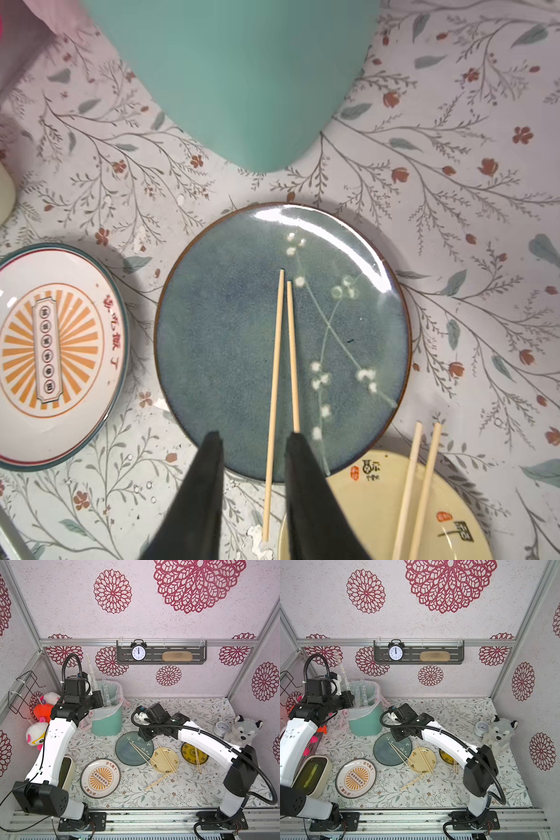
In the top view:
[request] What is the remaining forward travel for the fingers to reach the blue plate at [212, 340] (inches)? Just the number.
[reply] 6.6
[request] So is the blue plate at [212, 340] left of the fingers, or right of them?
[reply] left
